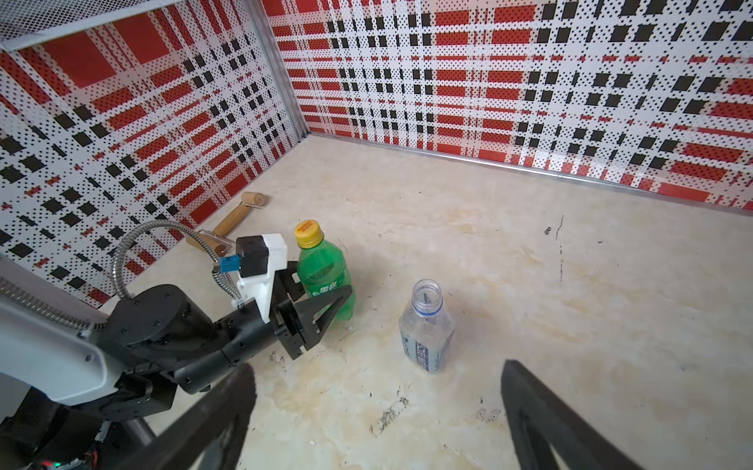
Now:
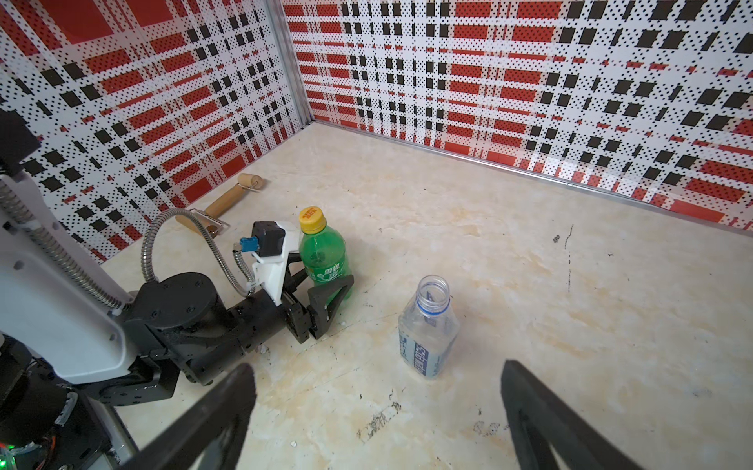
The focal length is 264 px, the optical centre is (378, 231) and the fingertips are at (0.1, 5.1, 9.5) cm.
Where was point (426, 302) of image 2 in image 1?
[420, 304]
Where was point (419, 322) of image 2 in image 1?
[417, 322]
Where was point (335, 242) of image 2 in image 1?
[332, 254]
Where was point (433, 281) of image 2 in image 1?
[426, 284]
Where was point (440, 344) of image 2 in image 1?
[438, 341]
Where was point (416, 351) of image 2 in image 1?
[417, 349]
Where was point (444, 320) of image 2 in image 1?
[442, 318]
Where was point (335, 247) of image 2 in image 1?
[332, 259]
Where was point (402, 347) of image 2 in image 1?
[404, 346]
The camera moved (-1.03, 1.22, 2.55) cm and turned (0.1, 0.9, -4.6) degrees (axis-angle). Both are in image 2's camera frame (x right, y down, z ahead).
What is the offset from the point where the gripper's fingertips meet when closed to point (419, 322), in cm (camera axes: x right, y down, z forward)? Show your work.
In image 1: (417, 322)
Lens distortion: small, but non-square pixels can throw off triangulation
Estimated depth ≈ 25.5 cm
Right of the camera ≈ 3.9 cm
Down from the camera ≈ 8.2 cm
From the fingertips = (right, down, depth) - fingertips = (3.9, 8.2, 25.5) - (0.1, 5.1, 9.5) = (3.8, 3.1, 16.0) cm
Between the fingers? no
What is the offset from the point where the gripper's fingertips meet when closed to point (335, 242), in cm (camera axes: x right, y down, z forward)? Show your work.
In image 1: (332, 254)
Lens distortion: small
With the camera's turn undone = (332, 254) rotated by (-0.1, -0.9, 4.6) degrees = (326, 251)
Shift in x = 326 - 335 = -9 px, too small to triangulate
Estimated depth ≈ 35.3 cm
Right of the camera = (x - centre x) · depth / focal length = (335 - 378) · 35.3 / 264 = -5.7 cm
Down from the camera = (y - centre y) · depth / focal length = (242 - 231) · 35.3 / 264 = 1.5 cm
From the fingertips = (right, down, depth) - fingertips = (-5.7, 1.5, 35.3) - (0.1, 5.1, 9.5) = (-5.8, -3.6, 25.8) cm
Between the fingers? no
